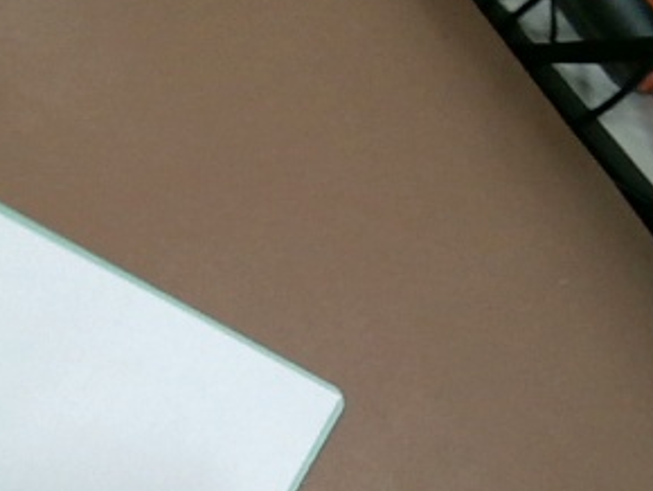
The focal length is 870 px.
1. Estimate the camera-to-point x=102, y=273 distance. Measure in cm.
43.7 cm
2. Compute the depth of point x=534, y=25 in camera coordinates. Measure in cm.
51.3 cm
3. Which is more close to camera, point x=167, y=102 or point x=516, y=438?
point x=516, y=438
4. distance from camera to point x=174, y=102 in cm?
48.2 cm
